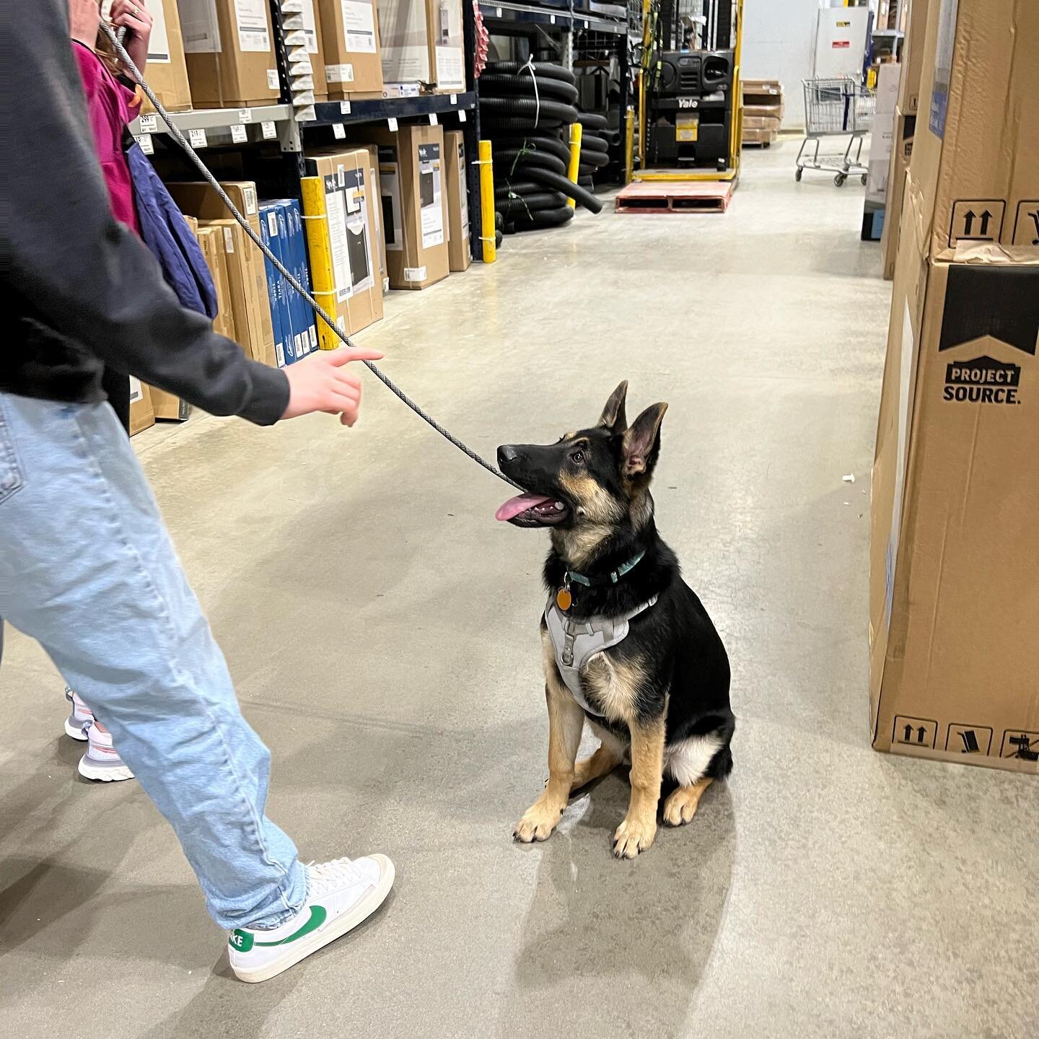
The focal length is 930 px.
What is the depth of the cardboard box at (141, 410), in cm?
358.2
